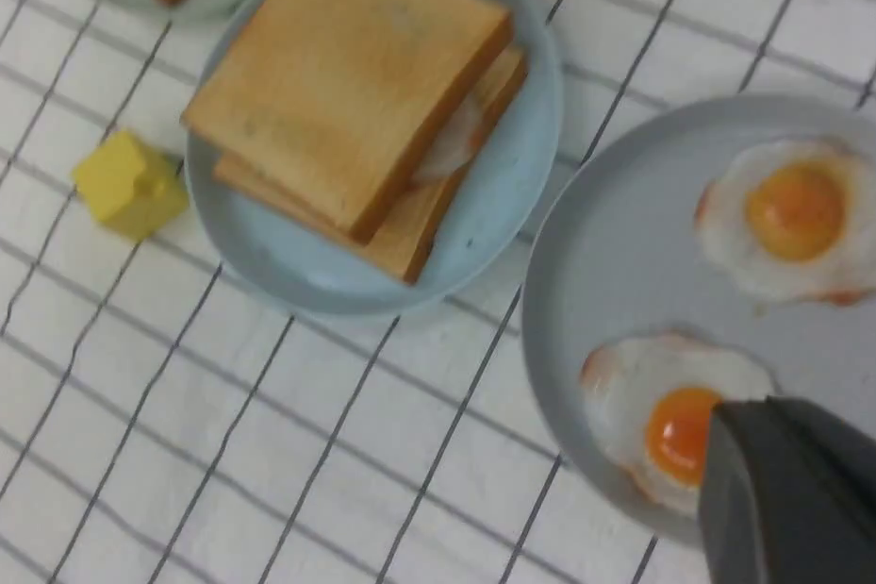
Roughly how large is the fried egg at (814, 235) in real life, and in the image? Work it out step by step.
Actual span ≈ 7.7 cm
Opposite edges: (737, 157), (871, 292)
Span in the image = sqrt((871 - 737)^2 + (292 - 157)^2) = 190 px
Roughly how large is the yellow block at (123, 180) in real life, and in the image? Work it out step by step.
Actual span ≈ 4.9 cm
Opposite edges: (98, 148), (160, 226)
Span in the image = sqrt((160 - 98)^2 + (226 - 148)^2) = 100 px
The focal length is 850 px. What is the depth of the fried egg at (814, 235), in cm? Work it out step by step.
Depth = focal length * actual span / span in the image = 850 * 7.7 / 190 = 34.4 cm
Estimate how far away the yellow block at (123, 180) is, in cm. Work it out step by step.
Depth = focal length * actual span / span in the image = 850 * 4.9 / 100 = 41.6 cm
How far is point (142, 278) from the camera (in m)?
0.444
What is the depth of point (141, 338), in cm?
43.6
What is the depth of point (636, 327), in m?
0.372
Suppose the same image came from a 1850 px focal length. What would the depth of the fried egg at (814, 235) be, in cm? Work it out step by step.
Depth = focal length * actual span / span in the image = 1850 * 7.7 / 190 = 75.0 cm
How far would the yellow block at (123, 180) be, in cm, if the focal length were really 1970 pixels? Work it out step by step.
Depth = focal length * actual span / span in the image = 1970 * 4.9 / 100 = 96.5 cm
